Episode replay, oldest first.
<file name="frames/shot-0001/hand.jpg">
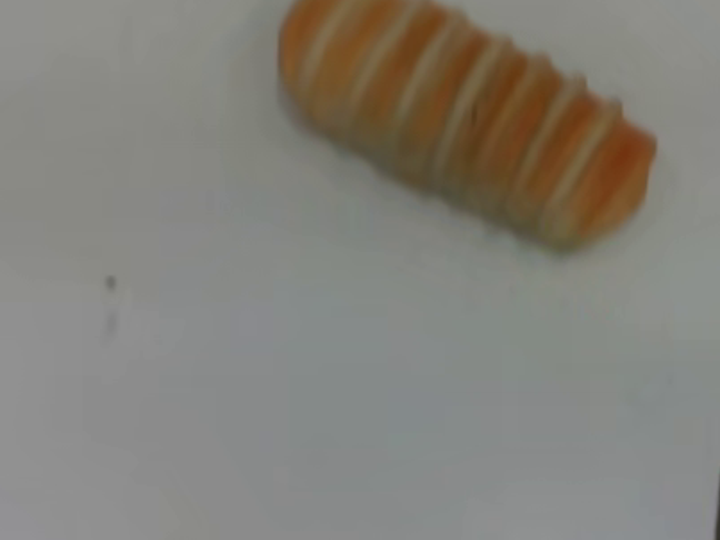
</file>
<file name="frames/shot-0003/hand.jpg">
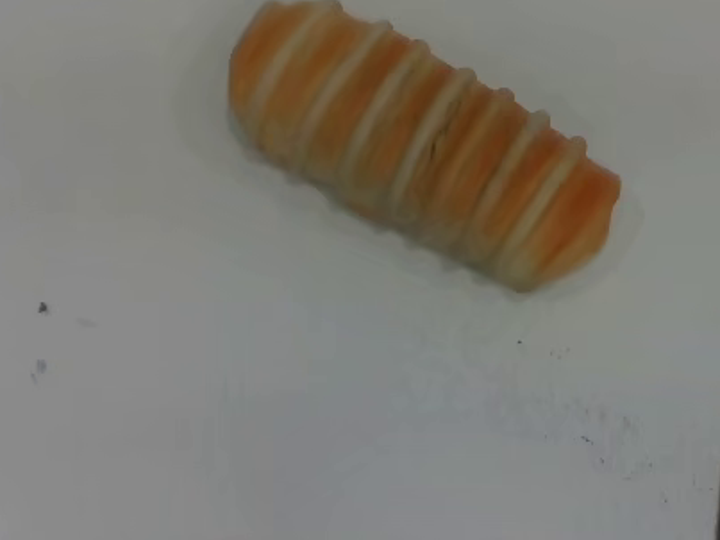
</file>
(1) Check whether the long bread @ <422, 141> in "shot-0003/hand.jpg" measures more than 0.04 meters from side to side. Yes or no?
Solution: yes
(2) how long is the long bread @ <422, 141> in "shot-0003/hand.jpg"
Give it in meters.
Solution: 0.132 meters
